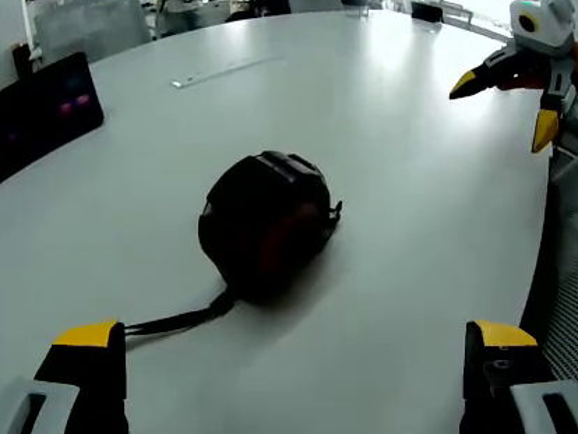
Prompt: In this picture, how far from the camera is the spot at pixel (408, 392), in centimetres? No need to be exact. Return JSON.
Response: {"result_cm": 15}

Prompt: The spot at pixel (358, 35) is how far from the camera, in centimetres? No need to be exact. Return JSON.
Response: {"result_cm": 84}

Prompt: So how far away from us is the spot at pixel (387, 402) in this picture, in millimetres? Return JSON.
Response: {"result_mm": 145}

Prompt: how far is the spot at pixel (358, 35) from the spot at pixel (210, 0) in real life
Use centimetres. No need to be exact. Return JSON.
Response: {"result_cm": 240}

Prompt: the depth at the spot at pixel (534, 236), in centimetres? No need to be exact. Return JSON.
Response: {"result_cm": 22}

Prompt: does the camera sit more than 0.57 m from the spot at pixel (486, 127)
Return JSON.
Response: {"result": false}

